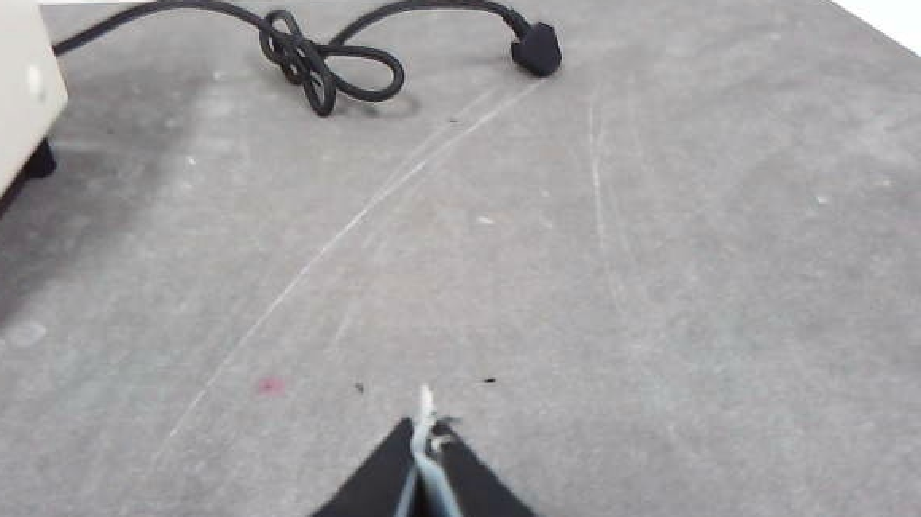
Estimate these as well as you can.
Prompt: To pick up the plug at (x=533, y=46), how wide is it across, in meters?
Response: 0.035 m

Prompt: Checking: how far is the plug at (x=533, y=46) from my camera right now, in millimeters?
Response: 527 mm

